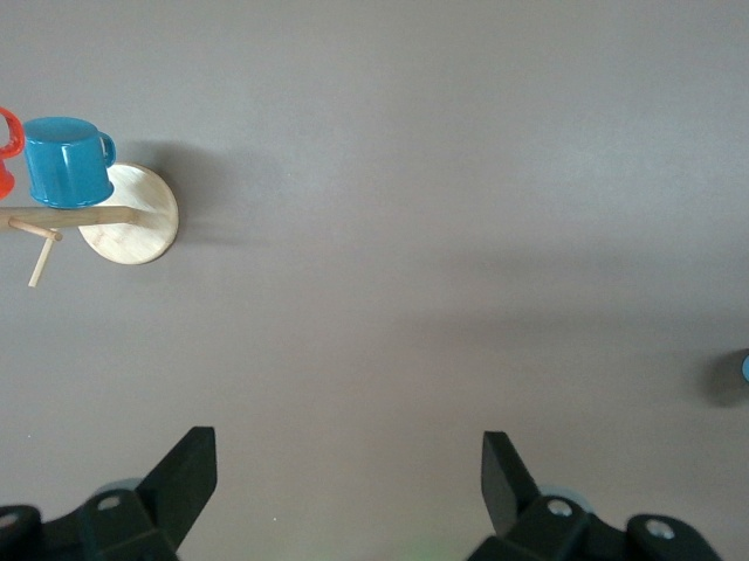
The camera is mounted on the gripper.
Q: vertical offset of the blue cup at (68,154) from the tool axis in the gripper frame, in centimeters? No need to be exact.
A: 16 centimeters up
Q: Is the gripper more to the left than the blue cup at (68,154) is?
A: No
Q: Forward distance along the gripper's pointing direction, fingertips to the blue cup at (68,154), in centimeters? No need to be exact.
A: 28 centimeters
